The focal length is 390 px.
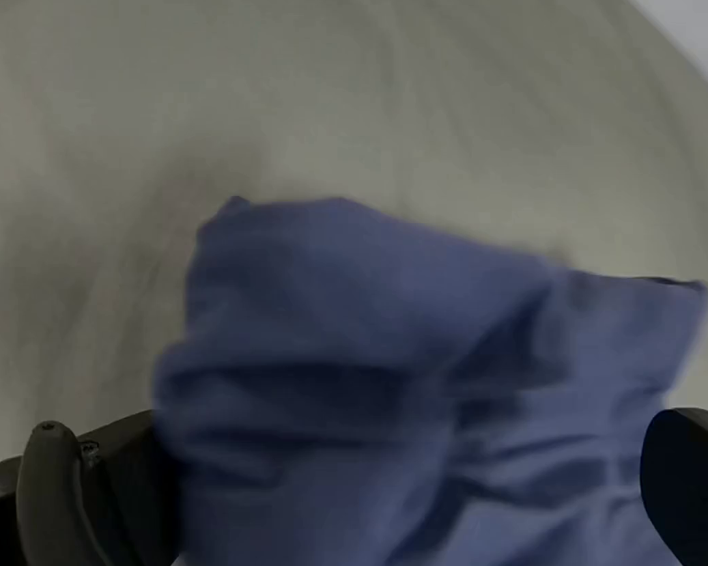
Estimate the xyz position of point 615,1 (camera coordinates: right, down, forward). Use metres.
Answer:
(0.490, -0.539, 0.488)

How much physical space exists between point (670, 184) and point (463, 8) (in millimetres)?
270

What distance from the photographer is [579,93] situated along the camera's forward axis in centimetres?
27.8

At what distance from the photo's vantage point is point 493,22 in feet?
0.879

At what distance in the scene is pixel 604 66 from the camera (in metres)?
0.321

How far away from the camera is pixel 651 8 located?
2.237ft

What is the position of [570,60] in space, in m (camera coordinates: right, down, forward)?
(0.207, -0.216, 0.293)

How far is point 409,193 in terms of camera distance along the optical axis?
18.9 cm

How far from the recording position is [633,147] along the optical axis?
28.4cm

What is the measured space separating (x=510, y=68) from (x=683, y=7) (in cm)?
110.5

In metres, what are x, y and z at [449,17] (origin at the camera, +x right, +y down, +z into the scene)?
(0.069, -0.209, 0.250)

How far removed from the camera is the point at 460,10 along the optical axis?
0.257 meters

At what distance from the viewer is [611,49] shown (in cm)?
35.3

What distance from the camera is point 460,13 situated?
0.256 m
